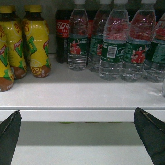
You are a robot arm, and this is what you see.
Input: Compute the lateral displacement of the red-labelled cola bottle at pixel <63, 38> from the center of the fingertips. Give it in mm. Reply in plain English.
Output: Roughly 9 mm to the left.
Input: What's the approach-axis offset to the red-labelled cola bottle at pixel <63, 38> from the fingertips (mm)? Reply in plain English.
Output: Roughly 425 mm.
